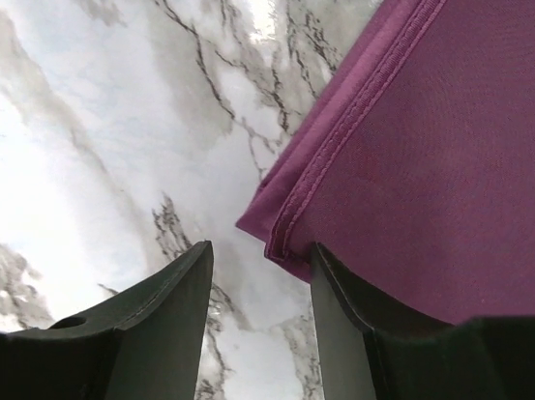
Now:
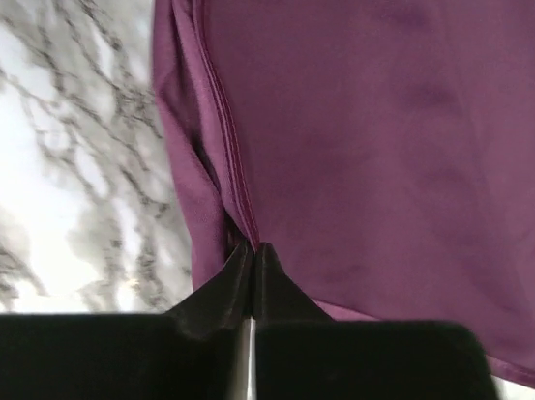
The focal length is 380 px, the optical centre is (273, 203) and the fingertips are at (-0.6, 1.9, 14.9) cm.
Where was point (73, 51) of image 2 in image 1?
[301, 90]
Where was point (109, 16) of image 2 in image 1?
[339, 53]
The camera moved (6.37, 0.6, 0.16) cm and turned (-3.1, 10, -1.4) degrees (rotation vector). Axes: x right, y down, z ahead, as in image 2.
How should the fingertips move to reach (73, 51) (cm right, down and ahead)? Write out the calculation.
Same point in image 1: (301, 90)
Lens distortion: small
Corrected for the turn = (301, 90) rotated by (3.1, -10, 1.4) degrees = (237, 67)
Parallax in x = 237 - 73 = 164 px
Pixels from centre = 237 - 273 = -36 px
Depth = (focal length * move right - pixels from centre * move ahead) / parallax = (380 * 6.37 - (-36) * 0.16) / 164 = (2420.6 - (-5.76)) / 164 = 2426.36 / 164 = 14.8 cm
Right of the camera = (x - centre x) * depth / focal length = (73 - 273) * 14.8 / 380 = -7.8 cm
Down from the camera = (y - centre y) * depth / focal length = (51 - 203) * 14.8 / 380 = -5.9 cm
Offset = (right, down, depth) - fingertips = (-7.8, -5.9, 14.8) - (-0.6, 1.9, 14.9) = (-7.2, -7.8, -0.1) cm
Would closing now pinch that exact spot? no
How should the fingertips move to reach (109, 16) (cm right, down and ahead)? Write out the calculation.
Same point in image 1: (339, 53)
Lens distortion: small
Corrected for the turn = (339, 53) rotated by (3.1, -10, 1.4) degrees = (277, 32)
Parallax in x = 277 - 109 = 168 px
Pixels from centre = 277 - 273 = 4 px
Depth = (focal length * move right - pixels from centre * move ahead) / parallax = (380 * 6.37 - 4 * 0.16) / 168 = (2420.6 - 0.64) / 168 = 2419.96 / 168 = 14.4 cm
Right of the camera = (x - centre x) * depth / focal length = (109 - 273) * 14.4 / 380 = -6.2 cm
Down from the camera = (y - centre y) * depth / focal length = (16 - 203) * 14.4 / 380 = -7.1 cm
Offset = (right, down, depth) - fingertips = (-6.2, -7.1, 14.4) - (-0.6, 1.9, 14.9) = (-5.6, -9.0, -0.5) cm
Would closing now pinch that exact spot? no
